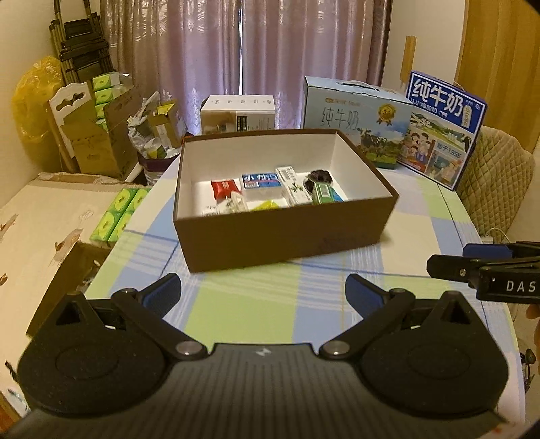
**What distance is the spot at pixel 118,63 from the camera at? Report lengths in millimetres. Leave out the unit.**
1181

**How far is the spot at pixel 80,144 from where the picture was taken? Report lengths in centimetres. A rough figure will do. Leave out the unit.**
92

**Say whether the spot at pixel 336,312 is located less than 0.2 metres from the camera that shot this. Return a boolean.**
False

